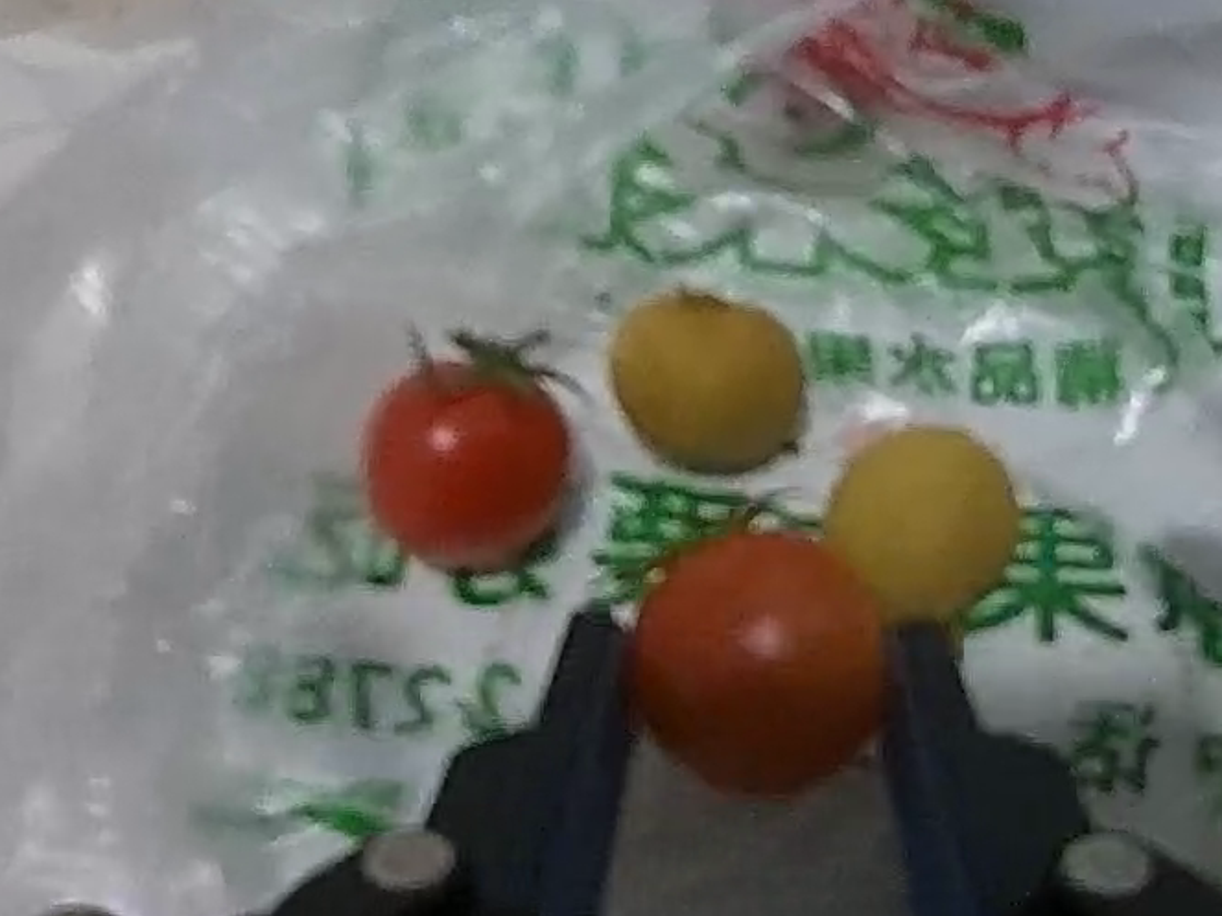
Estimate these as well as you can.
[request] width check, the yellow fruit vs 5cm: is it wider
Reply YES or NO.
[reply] NO
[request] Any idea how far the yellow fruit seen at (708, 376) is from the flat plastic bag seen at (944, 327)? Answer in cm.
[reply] ~4.4cm
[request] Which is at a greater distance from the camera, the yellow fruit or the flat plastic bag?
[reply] The flat plastic bag
